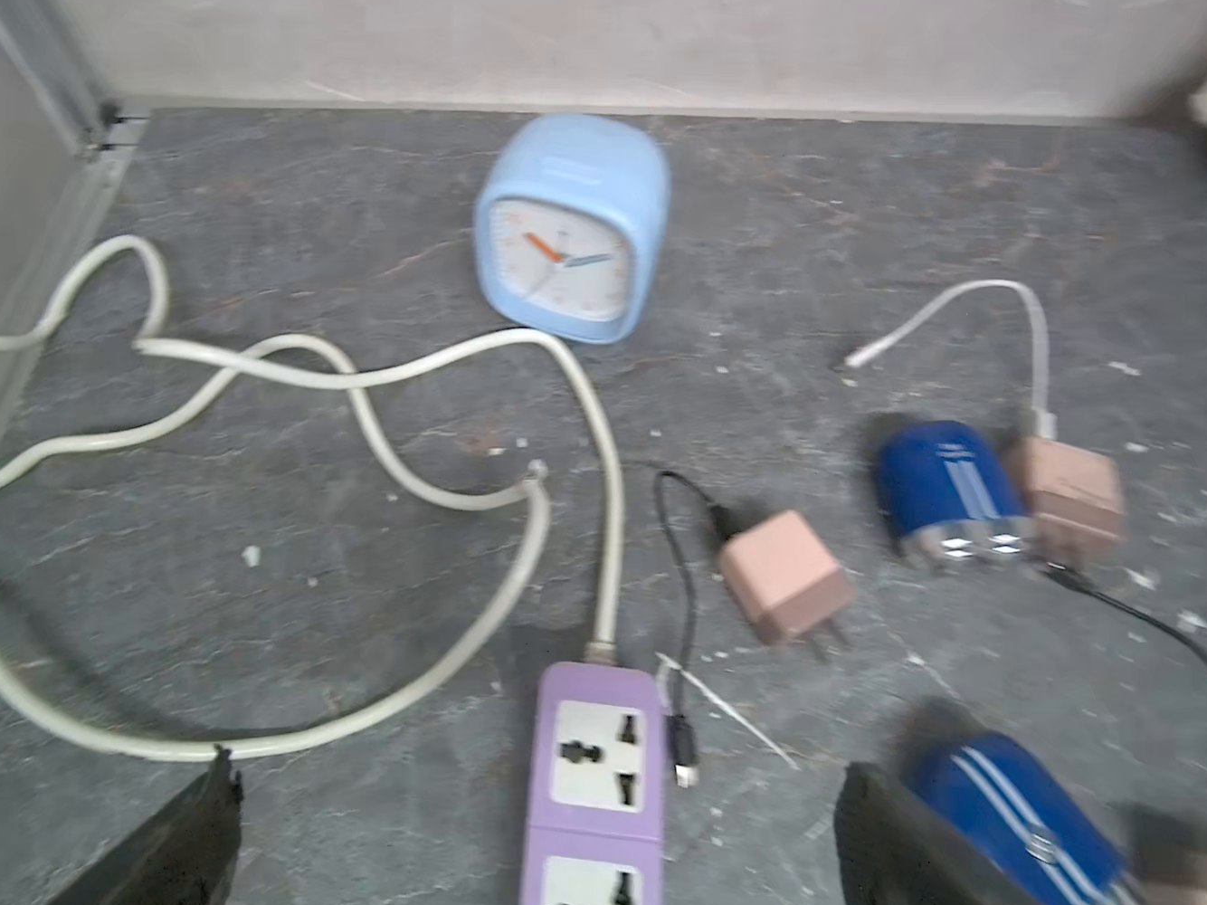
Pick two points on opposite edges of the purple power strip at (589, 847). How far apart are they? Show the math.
Physical size ≈ 5.0 cm
Edge pixels: (523, 846), (662, 849)
Size in pixels = √((662 − 523)² + (849 − 846)²) = 139 px
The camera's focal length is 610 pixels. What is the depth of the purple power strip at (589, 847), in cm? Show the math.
Distance = focal length × physical size / size in pixels = 610 × 5.0 / 139 = 21.9 cm
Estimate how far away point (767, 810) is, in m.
0.249
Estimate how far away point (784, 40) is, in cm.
43.4
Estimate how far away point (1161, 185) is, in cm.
41.9
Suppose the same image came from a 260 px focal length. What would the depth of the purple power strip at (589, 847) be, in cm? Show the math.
Distance = focal length × physical size / size in pixels = 260 × 5.0 / 139 = 9.4 cm
